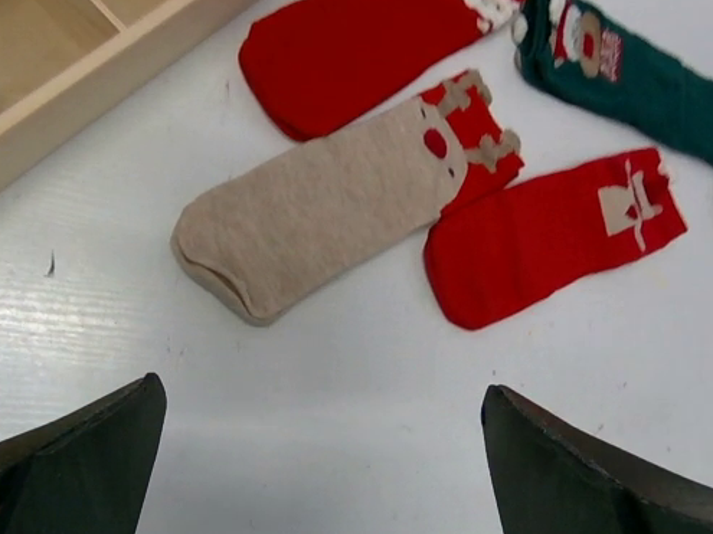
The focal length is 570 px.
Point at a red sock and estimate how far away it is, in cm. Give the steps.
Position in the image: (499, 252)
Edges: (530, 182), (570, 282)
Size in the image = √((570 − 530)² + (282 − 182)²) = 108 px
Actual size ≈ 7.7 cm
Distance = focal length × actual size / size in the image = 570 × 7.7 / 108 = 40.6 cm
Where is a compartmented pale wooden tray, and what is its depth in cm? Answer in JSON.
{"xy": [3, 65], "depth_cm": 28.6}
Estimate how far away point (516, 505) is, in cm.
12.2
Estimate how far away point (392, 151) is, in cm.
35.2
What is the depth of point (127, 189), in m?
0.306
